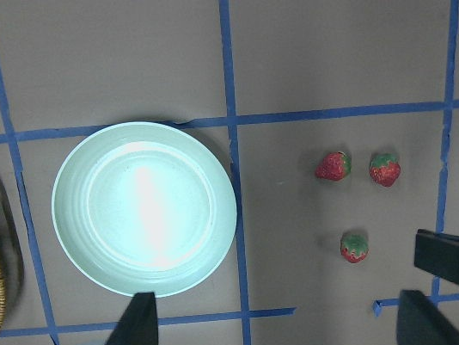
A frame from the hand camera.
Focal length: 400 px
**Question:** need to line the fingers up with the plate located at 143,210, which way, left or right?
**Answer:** left

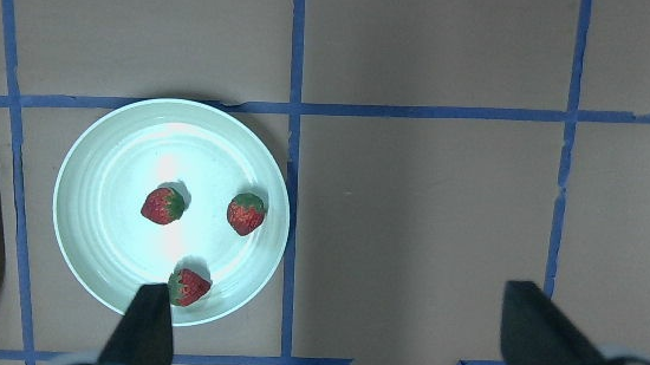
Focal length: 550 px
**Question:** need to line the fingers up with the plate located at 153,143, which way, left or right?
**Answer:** left

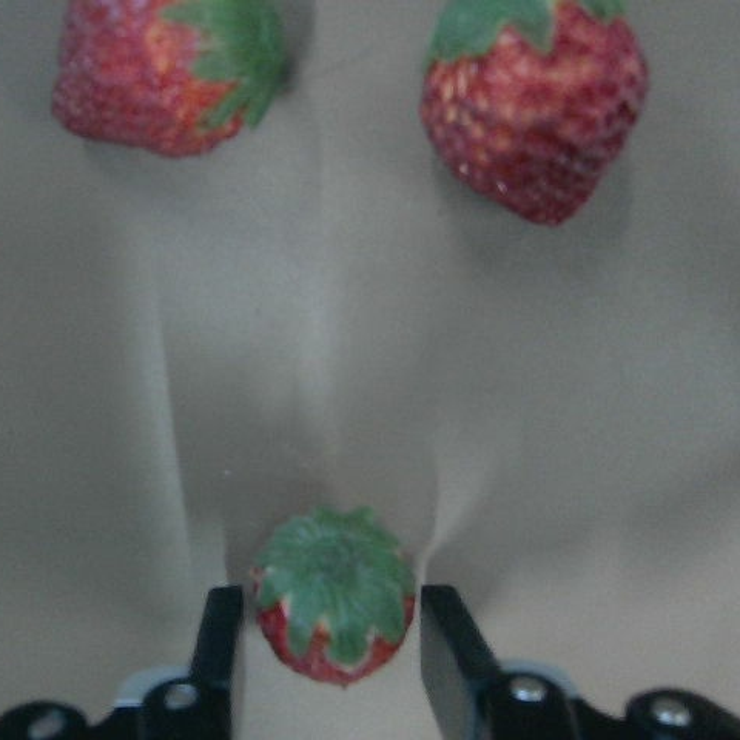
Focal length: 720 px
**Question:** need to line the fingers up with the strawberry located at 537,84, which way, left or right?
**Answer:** right

